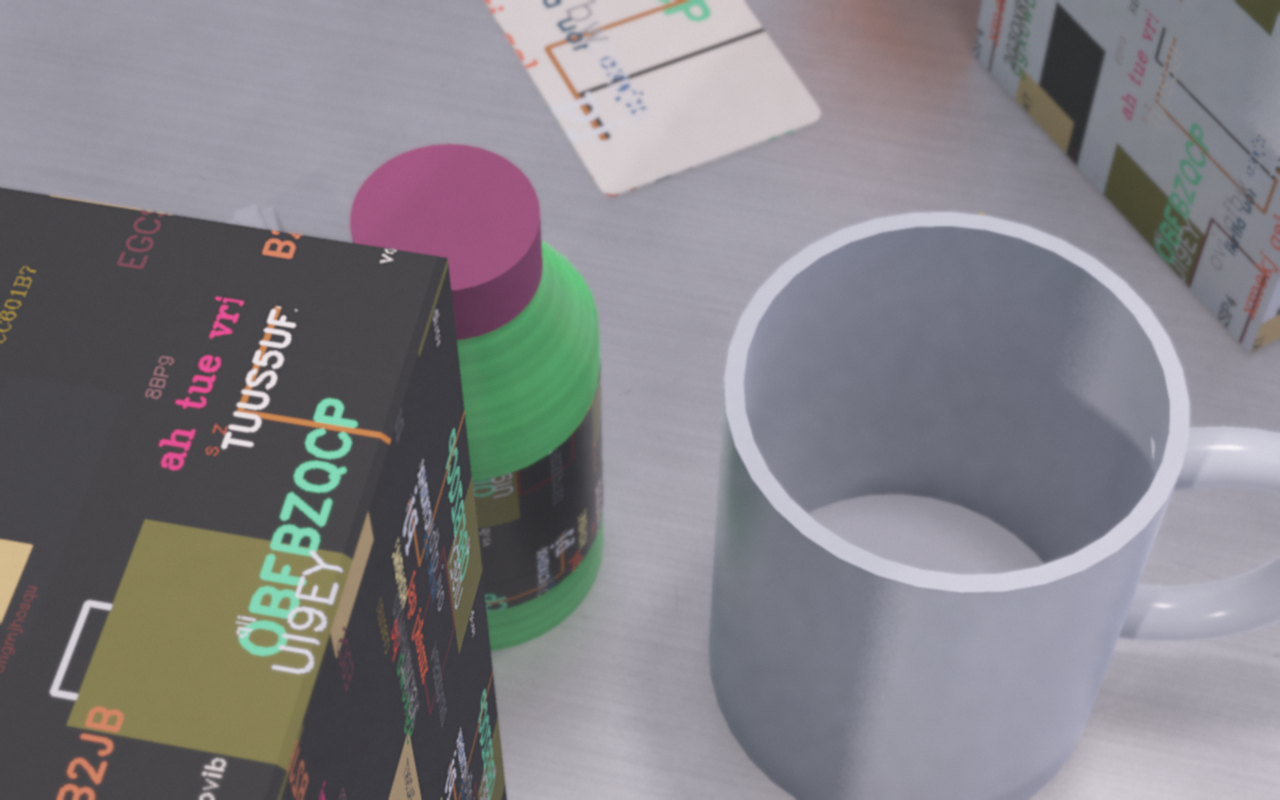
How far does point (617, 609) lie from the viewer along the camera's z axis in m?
0.423

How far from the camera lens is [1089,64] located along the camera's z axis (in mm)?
464

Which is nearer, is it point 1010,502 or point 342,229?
point 1010,502

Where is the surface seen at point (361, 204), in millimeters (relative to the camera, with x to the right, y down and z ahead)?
(-44, -31, 351)

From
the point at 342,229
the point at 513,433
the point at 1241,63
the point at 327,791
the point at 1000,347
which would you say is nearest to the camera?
the point at 327,791

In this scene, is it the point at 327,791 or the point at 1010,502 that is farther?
the point at 1010,502

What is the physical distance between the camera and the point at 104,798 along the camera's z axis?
0.578 feet

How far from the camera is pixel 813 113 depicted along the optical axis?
494 millimetres

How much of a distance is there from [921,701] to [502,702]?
0.091 m

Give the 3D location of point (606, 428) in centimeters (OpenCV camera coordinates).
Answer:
(-0.7, 0.6, 44.7)

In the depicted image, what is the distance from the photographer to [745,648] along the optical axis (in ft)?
1.240

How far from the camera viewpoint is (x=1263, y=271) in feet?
1.444

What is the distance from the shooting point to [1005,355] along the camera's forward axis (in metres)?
0.389

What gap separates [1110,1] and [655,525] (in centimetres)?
14.0

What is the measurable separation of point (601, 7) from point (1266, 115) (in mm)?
163

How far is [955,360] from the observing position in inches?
15.57

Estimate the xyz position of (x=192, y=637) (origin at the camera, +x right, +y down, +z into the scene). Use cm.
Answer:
(-3.7, 2.0, 18.4)

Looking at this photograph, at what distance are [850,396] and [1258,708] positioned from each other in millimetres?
96

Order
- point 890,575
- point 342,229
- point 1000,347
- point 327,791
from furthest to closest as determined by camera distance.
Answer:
point 342,229
point 1000,347
point 890,575
point 327,791

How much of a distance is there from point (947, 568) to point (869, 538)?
1.6 cm

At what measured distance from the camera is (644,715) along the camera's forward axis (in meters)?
0.410

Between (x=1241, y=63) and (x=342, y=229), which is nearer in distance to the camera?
(x=1241, y=63)

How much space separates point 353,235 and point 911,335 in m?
0.103
